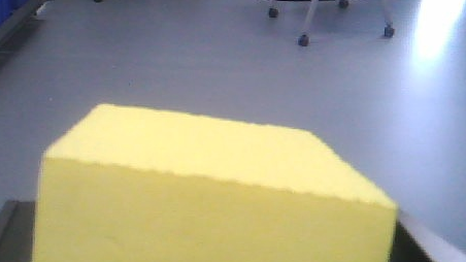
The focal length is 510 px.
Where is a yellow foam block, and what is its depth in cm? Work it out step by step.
Pixel: (198, 237)
Opposite edges: (36, 228), (385, 259)
Apparent size = √((385 − 36)² + (259 − 228)²) = 350 px
Actual size ≈ 5.4 cm
Distance from the camera = focal length × actual size ÷ apparent size = 510 × 5.4 ÷ 350 = 7.9 cm
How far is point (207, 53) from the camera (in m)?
2.74
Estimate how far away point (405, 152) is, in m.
1.94
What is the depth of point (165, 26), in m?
3.07
